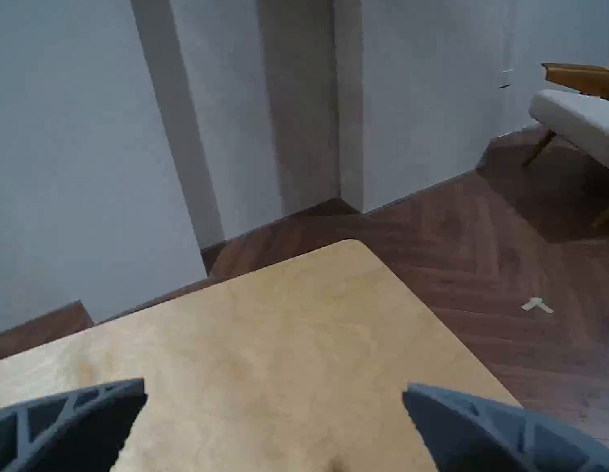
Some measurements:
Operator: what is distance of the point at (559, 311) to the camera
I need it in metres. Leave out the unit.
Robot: 1.38
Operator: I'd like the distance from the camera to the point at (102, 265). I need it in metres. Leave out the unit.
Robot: 1.45
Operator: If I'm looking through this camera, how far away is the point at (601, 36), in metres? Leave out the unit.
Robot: 2.68
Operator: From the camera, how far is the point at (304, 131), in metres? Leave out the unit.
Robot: 1.89
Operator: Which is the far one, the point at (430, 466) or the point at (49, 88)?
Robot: point at (49, 88)
